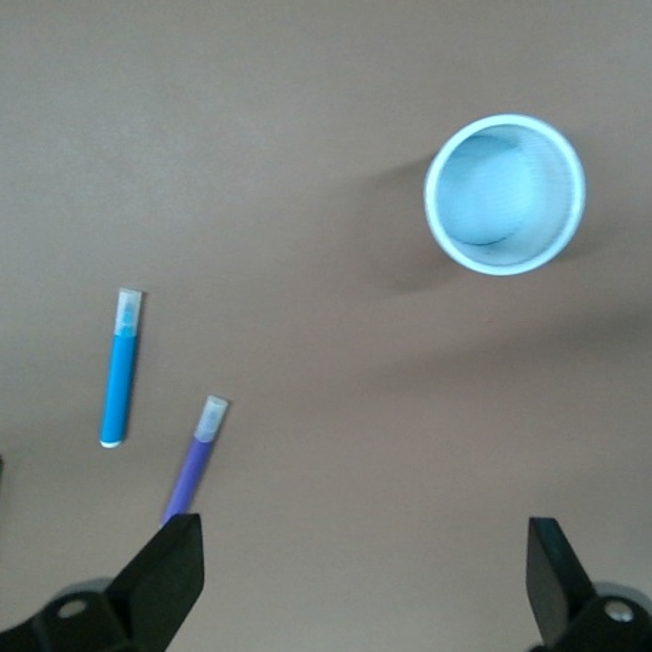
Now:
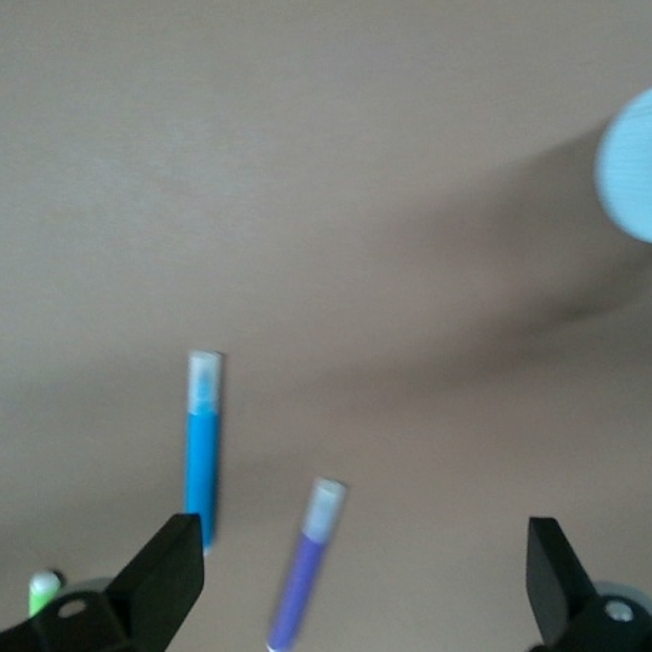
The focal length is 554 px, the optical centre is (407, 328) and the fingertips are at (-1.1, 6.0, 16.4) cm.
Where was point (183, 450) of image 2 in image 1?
[107, 362]
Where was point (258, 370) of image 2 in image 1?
[170, 306]
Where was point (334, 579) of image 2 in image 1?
[217, 474]
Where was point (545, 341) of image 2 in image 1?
[380, 306]
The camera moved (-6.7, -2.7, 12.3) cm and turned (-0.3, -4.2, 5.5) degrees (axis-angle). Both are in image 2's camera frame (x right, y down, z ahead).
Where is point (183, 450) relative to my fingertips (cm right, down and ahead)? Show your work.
Match in image 1: (107, 362)
Lens distortion: small
Corrected for the turn = (107, 362) rotated by (0.3, 4.2, -5.5) degrees = (162, 384)
Shift in y = 384 - 450 = -66 px
Pixels from centre = 384 - 328 = 56 px
Depth = (focal length · move down - pixels from centre · move ahead) / shift = (554 · (-2.7) - 56 · 12.3) / (-66) = (-1495.8 - 688.8) / (-66) = -2184.6 / (-66) = 33.1 cm
Right of the camera = (x - centre x) · depth / focal length = (183 - 407) · 33.1 / 554 = -13.4 cm
Down from the camera = (y - centre y) · depth / focal length = (450 - 328) · 33.1 / 554 = 7.3 cm
Offset = (right, down, depth) - fingertips = (-13.4, 7.3, 33.1) - (-1.1, 6.0, 16.4) = (-12.3, 1.3, 16.7) cm
Between the fingers? no
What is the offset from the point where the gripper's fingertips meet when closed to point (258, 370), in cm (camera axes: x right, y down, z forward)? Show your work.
Match in image 1: (170, 306)
Lens distortion: small
Corrected for the turn = (170, 306) rotated by (0.3, 4.2, -5.5) degrees = (215, 324)
Shift in y = 324 - 370 = -46 px
Pixels from centre = 324 - 328 = -4 px
Depth = (focal length · move down - pixels from centre · move ahead) / shift = (554 · (-2.7) - (-4) · 12.3) / (-46) = (-1495.8 - (-49.2)) / (-46) = -1446.6 / (-46) = 31.4 cm
Right of the camera = (x - centre x) · depth / focal length = (258 - 407) · 31.4 / 554 = -8.4 cm
Down from the camera = (y - centre y) · depth / focal length = (370 - 328) · 31.4 / 554 = 2.4 cm
Offset = (right, down, depth) - fingertips = (-8.4, 2.4, 31.4) - (-1.1, 6.0, 16.4) = (-7.3, -3.6, 15.0) cm
Between the fingers? no
